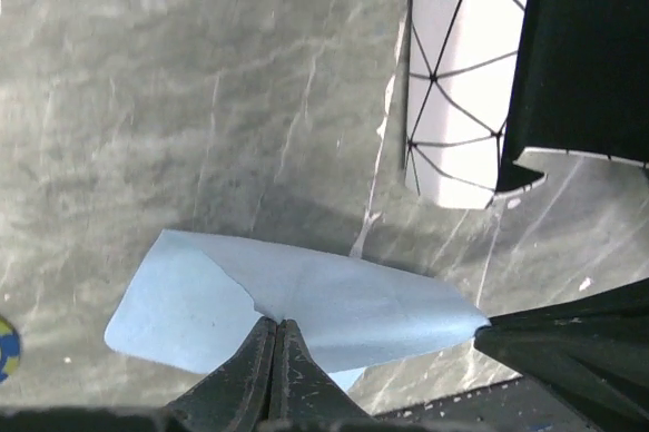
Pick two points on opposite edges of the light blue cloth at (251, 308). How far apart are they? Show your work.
Real span ≈ 14.3 cm
Edges: (125, 294), (473, 334)
Apparent span = √((473 - 125)² + (334 - 294)²) = 350 px
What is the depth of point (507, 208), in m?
0.24
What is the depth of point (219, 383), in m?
0.09
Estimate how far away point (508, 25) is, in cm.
14.5
